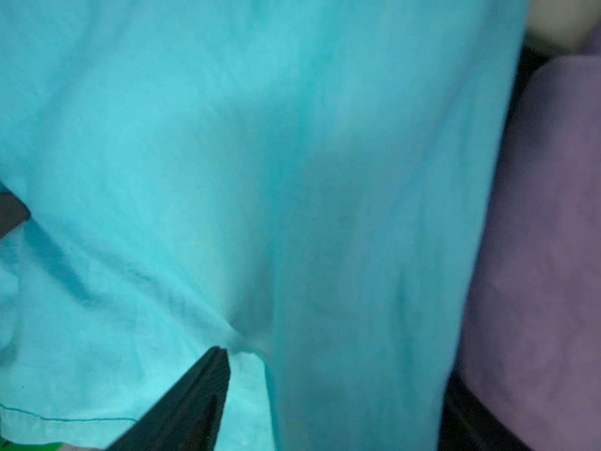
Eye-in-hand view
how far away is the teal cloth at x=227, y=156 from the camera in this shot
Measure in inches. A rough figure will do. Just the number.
4
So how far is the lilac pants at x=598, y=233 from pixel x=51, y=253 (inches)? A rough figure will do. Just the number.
8
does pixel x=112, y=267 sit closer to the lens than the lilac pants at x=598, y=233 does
No
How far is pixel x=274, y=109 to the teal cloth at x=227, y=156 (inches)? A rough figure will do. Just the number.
1
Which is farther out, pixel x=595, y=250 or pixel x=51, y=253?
pixel x=51, y=253
